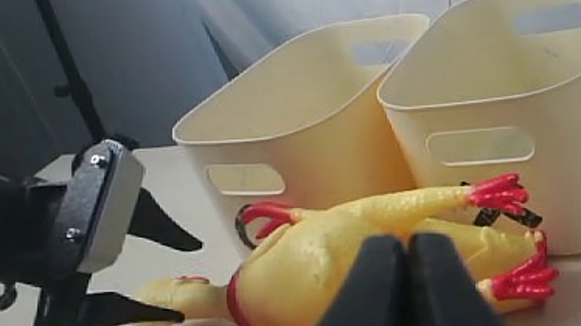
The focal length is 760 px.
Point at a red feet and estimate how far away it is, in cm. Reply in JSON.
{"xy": [499, 194], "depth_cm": 45.5}
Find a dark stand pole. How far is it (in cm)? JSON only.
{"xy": [75, 87], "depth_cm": 121.0}
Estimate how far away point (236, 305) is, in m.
0.51
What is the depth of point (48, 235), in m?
0.44
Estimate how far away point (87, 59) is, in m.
1.46
